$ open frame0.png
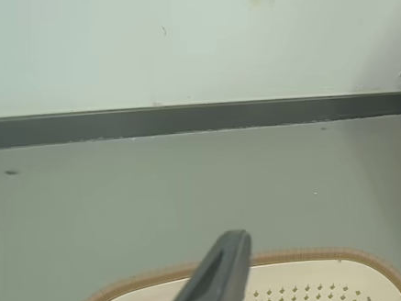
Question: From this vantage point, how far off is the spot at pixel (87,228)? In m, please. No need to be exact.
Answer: 0.63m

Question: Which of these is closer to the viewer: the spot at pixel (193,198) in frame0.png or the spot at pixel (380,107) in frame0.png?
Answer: the spot at pixel (193,198) in frame0.png

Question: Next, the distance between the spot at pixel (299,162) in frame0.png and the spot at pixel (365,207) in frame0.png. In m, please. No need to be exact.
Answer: 0.13m

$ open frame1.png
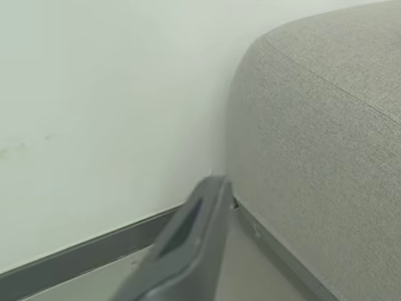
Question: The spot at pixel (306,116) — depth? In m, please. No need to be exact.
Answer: 0.50m

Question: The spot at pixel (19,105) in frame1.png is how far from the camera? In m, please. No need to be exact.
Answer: 0.58m

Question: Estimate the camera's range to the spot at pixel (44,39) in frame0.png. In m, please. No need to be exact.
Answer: 0.66m

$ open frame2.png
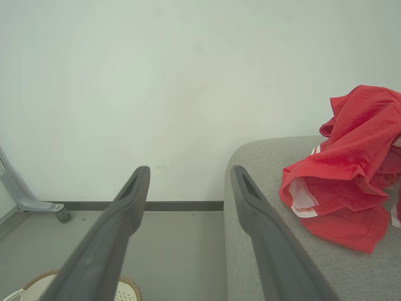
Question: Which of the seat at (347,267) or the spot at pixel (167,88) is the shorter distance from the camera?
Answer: the seat at (347,267)

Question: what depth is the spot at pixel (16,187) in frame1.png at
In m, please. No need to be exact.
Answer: 0.63m

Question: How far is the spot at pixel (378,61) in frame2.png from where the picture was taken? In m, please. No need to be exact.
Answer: 0.53m

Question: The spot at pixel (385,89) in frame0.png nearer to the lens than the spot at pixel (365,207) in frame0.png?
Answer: no

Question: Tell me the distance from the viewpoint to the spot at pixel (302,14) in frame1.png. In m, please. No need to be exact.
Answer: 0.69m

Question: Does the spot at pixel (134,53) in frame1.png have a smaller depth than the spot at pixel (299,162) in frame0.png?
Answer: yes

